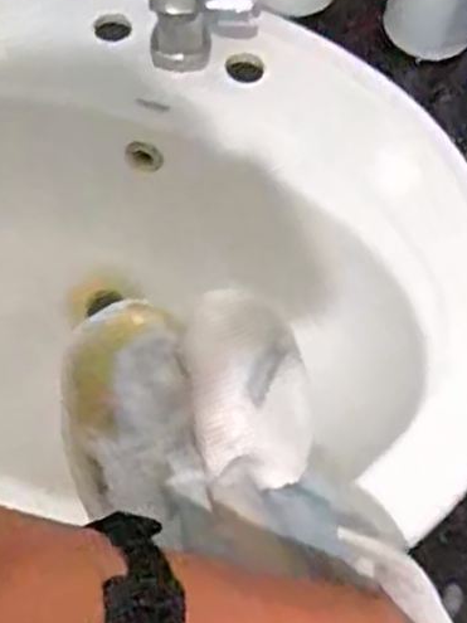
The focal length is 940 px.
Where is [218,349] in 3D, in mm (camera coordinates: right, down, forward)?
(-8, 18, 464)

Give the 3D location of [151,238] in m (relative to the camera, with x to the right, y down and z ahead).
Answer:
(-0.058, -0.052, 0.665)

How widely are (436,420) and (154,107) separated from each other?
0.285m

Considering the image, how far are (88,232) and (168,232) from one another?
5.7 cm

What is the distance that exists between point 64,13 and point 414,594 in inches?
18.29

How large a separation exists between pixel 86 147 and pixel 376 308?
0.232m

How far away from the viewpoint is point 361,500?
0.541m

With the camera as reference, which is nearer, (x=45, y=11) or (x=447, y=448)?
(x=447, y=448)

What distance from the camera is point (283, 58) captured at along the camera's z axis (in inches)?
25.81

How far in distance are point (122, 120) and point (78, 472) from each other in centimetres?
28.1

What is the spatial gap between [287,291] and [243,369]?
0.604ft

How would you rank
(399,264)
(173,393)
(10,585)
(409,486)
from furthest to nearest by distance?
(399,264), (409,486), (173,393), (10,585)

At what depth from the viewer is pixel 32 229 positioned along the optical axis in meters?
0.664

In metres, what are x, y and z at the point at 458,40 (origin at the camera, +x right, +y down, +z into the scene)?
(0.163, -0.196, 0.674)

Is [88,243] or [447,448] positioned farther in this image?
[88,243]

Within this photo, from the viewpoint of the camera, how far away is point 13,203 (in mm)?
659

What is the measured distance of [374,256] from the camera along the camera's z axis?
63.1cm

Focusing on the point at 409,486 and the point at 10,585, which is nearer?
the point at 10,585

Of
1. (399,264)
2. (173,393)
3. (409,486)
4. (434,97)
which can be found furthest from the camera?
(434,97)

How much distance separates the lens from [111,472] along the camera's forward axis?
0.474m

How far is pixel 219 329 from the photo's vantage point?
46.6 centimetres

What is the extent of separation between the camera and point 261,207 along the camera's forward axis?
650 millimetres

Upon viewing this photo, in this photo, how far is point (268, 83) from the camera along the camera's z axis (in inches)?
25.74
